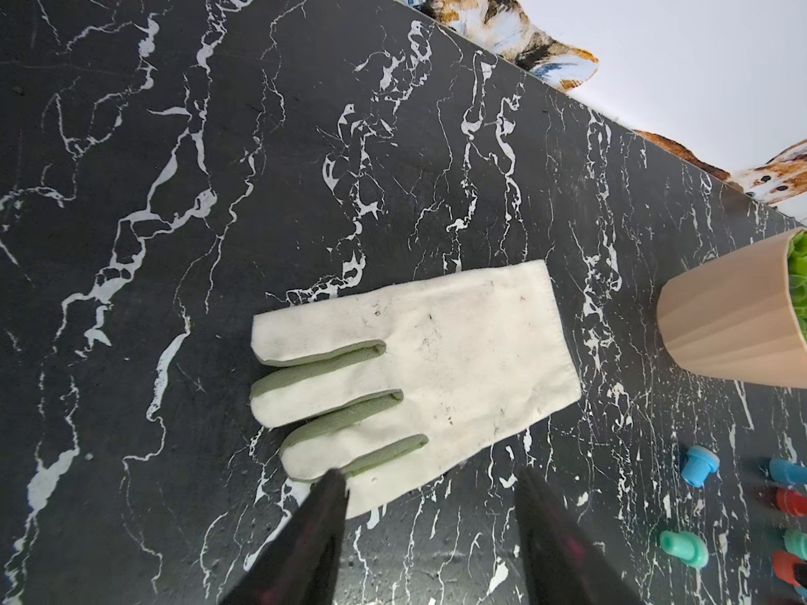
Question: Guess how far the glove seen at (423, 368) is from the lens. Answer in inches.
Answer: 10.0

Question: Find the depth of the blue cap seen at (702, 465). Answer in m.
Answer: 0.345

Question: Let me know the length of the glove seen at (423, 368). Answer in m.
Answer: 0.250

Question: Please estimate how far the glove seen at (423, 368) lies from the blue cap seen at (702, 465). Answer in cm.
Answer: 31.7

